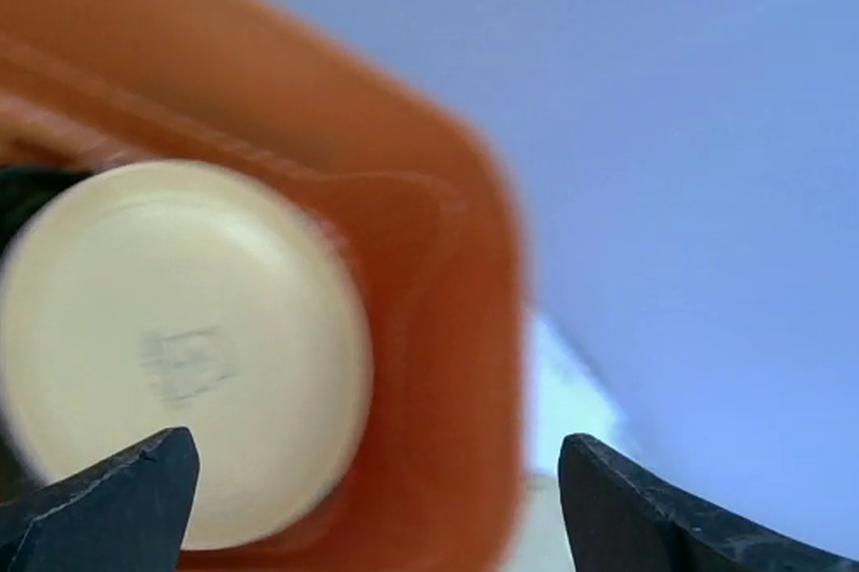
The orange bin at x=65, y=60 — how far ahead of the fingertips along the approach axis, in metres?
0.247 metres or so.
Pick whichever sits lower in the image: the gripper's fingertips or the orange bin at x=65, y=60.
The gripper's fingertips are lower in the image.
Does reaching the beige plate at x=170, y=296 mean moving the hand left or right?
Hmm, left.
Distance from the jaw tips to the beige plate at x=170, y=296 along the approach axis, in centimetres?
The beige plate at x=170, y=296 is 16.4 centimetres ahead.
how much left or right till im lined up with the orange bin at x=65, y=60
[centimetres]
Estimate: 16.3 centimetres to the left.
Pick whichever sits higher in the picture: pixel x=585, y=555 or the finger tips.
In the picture, the finger tips appear higher than pixel x=585, y=555.
